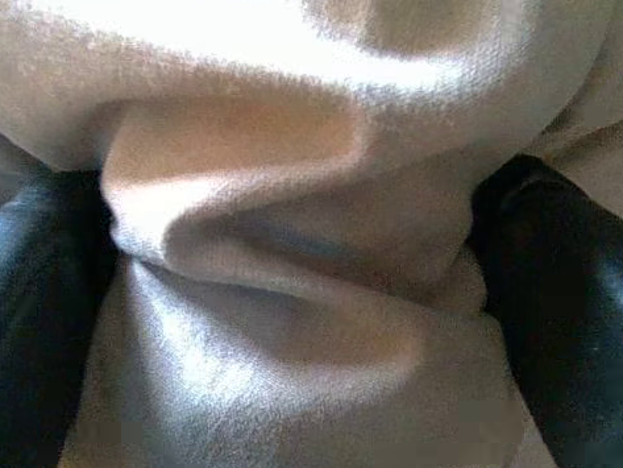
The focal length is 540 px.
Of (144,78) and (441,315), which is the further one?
(441,315)

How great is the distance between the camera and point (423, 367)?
72mm

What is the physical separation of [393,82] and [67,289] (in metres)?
0.047

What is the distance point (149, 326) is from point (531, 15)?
59 millimetres

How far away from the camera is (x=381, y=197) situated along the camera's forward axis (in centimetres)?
6.8

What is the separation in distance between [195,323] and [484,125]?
0.142ft

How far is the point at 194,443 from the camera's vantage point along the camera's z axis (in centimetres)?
6.8

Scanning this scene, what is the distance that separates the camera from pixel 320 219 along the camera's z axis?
0.221 feet

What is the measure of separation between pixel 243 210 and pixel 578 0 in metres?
0.043

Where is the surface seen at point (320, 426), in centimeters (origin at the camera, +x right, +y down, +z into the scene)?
(0.1, 2.5, 6.8)

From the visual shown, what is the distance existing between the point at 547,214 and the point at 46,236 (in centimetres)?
6.5

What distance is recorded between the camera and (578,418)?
2.57 inches

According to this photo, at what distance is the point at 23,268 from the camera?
0.191 feet

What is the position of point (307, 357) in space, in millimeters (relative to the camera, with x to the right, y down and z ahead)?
(-1, 17, 70)

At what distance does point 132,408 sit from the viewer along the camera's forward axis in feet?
0.235

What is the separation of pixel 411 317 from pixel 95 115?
48mm

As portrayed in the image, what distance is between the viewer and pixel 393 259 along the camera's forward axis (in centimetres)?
7.5

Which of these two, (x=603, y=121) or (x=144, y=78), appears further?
(x=603, y=121)

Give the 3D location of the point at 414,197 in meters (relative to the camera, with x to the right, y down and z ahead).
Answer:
(0.013, -0.005, 0.070)

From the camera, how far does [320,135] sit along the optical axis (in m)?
0.057
